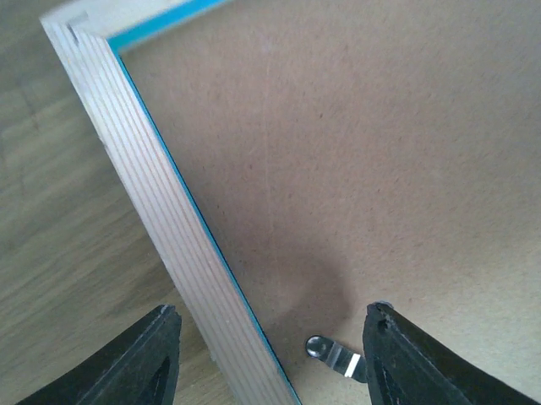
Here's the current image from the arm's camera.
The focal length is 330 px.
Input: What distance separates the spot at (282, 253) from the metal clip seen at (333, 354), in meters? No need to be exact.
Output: 0.04 m
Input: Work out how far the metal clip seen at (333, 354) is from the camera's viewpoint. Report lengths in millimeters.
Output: 113 mm
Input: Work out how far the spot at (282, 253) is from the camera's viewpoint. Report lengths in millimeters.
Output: 116 mm
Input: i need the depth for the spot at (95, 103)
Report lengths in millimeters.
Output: 98 mm
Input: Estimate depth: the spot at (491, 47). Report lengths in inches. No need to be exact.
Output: 5 in
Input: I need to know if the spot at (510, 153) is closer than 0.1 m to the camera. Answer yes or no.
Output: no
